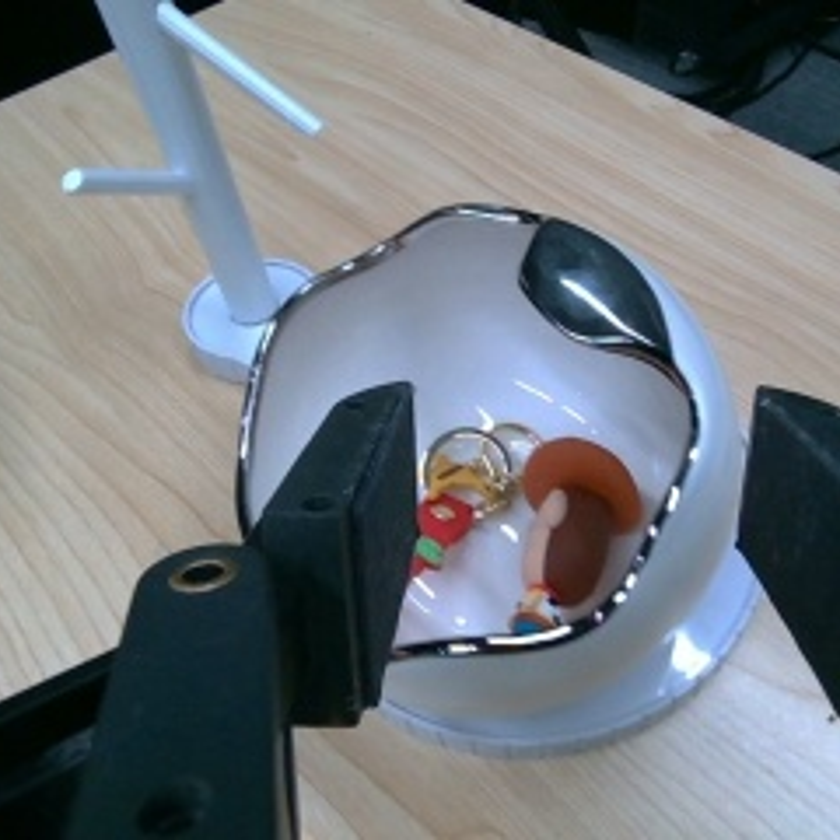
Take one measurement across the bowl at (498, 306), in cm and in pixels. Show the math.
Actual size ≈ 16.1 cm
Opposite edges: (352, 259), (675, 700)
Size in pixels = √((675 - 352)² + (700 - 259)²) = 547 px
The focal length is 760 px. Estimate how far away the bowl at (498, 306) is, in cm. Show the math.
Distance from the camera = focal length · actual size / size in pixels = 760 · 16.1 / 547 = 22.4 cm
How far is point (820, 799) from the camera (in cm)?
21.7
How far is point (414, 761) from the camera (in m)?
0.226
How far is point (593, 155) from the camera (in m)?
0.393
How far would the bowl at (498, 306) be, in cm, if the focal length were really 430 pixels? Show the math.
Distance from the camera = focal length · actual size / size in pixels = 430 · 16.1 / 547 = 12.7 cm
